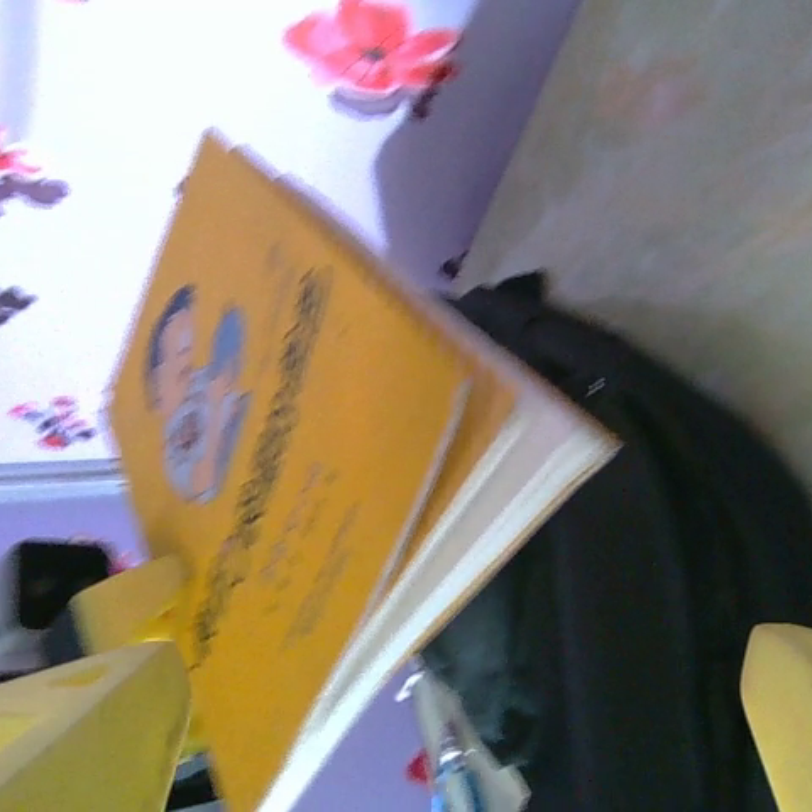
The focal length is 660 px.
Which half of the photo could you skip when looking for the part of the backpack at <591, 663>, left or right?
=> left
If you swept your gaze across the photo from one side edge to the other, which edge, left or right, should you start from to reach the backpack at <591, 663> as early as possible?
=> right
